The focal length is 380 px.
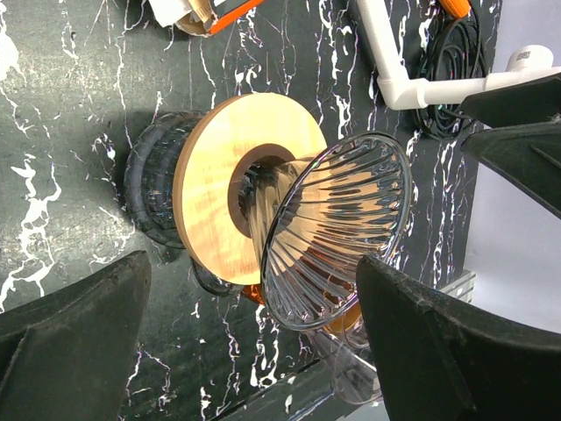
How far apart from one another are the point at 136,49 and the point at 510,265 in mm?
758

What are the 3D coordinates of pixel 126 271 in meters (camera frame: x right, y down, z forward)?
(-0.050, 0.020, 0.120)

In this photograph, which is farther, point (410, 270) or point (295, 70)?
point (410, 270)

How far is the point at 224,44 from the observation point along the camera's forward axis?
31.6 cm

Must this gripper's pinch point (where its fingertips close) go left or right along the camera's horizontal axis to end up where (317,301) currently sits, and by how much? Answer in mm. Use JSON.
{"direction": "right", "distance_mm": 33}

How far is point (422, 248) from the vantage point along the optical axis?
2.092 ft

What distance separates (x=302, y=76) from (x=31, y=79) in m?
0.242

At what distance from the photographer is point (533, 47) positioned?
389 mm

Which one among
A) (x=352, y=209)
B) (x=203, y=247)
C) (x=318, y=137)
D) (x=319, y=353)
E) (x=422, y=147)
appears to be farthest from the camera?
(x=422, y=147)

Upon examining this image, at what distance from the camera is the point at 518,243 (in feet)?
2.383

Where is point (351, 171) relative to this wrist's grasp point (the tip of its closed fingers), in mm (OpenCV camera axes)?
(51, -41, 67)

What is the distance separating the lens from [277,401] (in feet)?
1.521

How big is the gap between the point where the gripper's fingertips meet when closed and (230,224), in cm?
7.6

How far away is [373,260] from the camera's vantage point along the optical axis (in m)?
0.137

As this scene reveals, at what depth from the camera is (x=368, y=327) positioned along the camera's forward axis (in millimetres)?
134

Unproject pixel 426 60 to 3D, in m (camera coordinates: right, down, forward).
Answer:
(0.194, -0.201, 0.517)

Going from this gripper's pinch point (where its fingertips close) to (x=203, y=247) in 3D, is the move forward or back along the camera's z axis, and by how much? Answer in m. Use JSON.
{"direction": "forward", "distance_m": 0.064}

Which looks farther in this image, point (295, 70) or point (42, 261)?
point (295, 70)

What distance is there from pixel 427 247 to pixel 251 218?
505 mm

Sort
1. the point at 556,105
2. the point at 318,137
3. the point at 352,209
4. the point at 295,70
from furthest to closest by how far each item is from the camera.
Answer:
the point at 295,70 → the point at 556,105 → the point at 318,137 → the point at 352,209

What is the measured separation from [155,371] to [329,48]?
1.182 ft

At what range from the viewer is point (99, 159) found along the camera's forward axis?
26.6 cm

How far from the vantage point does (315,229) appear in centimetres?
24.9

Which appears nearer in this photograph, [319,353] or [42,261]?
[42,261]

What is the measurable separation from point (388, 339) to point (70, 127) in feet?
0.789

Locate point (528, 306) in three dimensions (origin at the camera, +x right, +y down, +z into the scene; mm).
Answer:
(470, 183, 740)
